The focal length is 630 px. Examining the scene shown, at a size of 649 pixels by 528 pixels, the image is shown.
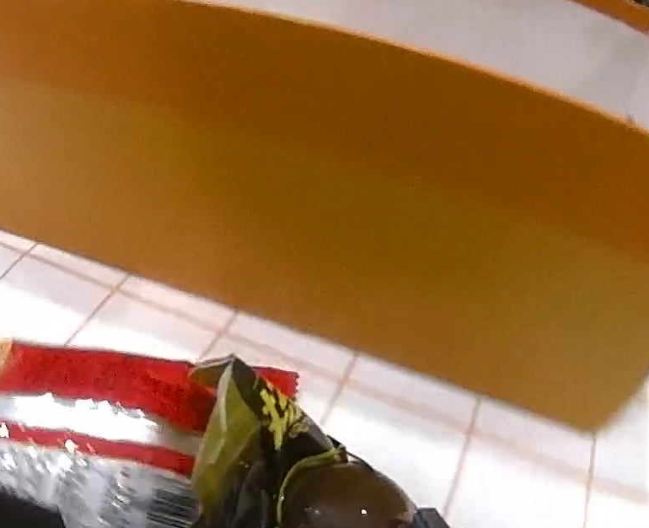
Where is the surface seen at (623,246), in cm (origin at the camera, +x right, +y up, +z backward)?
(8.5, 0.8, -16.7)

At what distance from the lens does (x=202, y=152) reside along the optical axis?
0.196 m

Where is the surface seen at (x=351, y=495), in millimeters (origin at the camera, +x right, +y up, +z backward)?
(5, -43, -113)

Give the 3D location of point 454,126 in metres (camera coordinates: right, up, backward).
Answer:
(0.034, 0.038, -0.164)

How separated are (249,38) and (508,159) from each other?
78 mm

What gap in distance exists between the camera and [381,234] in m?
0.192

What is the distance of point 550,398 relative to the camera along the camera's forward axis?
0.211 meters

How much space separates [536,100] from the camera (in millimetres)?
153

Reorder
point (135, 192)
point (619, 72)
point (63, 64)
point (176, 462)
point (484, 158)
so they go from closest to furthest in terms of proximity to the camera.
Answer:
point (176, 462)
point (484, 158)
point (63, 64)
point (135, 192)
point (619, 72)

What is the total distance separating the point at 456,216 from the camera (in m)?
0.181

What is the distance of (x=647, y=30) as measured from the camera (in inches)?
11.98

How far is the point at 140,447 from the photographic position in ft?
0.481

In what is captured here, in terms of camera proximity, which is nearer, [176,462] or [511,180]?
[176,462]

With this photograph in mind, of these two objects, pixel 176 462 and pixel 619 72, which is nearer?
pixel 176 462

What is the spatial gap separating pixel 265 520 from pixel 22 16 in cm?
17.7

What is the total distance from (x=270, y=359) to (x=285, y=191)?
0.203ft

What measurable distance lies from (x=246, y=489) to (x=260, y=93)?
113 mm

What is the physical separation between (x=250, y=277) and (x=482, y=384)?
0.297 feet

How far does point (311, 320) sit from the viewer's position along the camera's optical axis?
226 millimetres

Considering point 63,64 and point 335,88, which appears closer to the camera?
point 335,88

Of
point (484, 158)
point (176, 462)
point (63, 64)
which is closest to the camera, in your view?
point (176, 462)

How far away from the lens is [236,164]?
19.4 cm

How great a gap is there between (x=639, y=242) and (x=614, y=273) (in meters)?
0.013
